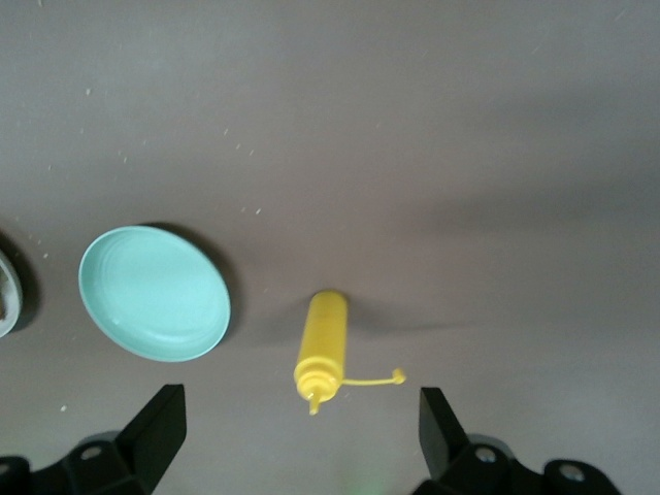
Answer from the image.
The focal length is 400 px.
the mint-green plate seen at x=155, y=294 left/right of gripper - Left.
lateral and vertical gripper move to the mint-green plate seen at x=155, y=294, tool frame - 22 cm to the left / 4 cm down.
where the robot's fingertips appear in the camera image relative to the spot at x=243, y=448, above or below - Above.
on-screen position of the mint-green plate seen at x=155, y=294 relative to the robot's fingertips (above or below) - Above.
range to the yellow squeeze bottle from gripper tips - 22 cm.
